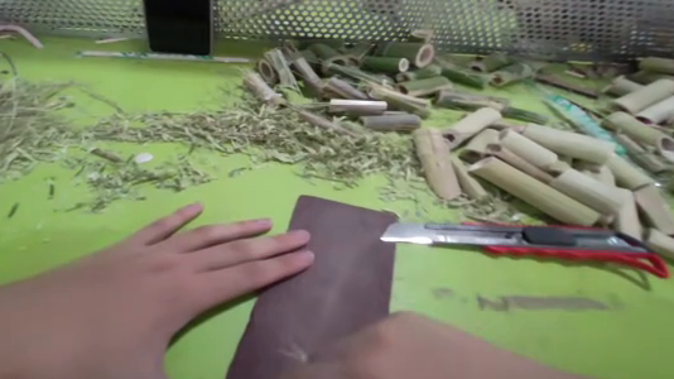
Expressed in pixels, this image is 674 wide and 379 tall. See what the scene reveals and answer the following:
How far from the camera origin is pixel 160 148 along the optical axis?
332 millimetres

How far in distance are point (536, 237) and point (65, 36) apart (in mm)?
571

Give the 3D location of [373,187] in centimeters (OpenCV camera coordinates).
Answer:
(2.8, -0.4, 34.2)

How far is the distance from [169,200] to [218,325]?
11.6cm

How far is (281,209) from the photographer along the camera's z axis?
313mm

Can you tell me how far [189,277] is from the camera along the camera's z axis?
0.756ft

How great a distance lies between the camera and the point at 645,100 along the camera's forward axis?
1.494 ft

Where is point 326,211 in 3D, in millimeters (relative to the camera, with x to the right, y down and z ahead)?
(-9, 20, 317)

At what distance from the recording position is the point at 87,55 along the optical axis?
401 mm

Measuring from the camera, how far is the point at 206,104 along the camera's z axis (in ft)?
1.253

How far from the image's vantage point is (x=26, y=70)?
1.207ft

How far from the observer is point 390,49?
456 millimetres

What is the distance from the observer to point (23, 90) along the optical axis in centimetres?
34.1

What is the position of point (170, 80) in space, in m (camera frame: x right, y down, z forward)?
(-0.181, -0.154, 0.399)

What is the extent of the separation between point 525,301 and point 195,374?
204 millimetres

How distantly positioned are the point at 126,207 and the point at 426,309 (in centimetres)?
21.9

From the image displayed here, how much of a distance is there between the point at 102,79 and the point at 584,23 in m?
0.624
